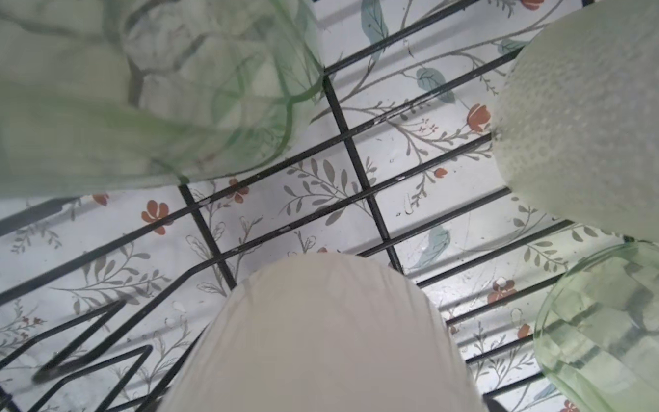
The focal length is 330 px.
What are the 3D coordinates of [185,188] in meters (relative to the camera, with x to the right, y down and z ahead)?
(-0.076, -0.008, 0.175)

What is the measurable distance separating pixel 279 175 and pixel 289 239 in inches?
1.30

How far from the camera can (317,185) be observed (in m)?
0.176

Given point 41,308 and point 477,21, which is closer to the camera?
point 477,21

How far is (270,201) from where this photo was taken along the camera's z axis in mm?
177

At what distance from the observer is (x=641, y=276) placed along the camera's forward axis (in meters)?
0.139

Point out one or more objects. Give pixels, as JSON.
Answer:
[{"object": "cream mug", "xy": [317, 387]}]

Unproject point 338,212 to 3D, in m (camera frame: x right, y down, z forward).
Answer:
(0.004, 0.004, 0.179)

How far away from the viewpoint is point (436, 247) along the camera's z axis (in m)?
0.183

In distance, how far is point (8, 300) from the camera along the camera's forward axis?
7.40 inches

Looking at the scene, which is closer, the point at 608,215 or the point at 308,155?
the point at 608,215

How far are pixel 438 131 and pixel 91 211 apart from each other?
0.188 metres

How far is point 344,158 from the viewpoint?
0.173 m

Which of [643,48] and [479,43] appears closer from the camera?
[643,48]

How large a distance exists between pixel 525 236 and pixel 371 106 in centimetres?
10.9

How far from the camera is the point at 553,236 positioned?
0.600 feet

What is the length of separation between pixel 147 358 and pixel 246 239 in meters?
0.098

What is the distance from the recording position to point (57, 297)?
0.616 feet
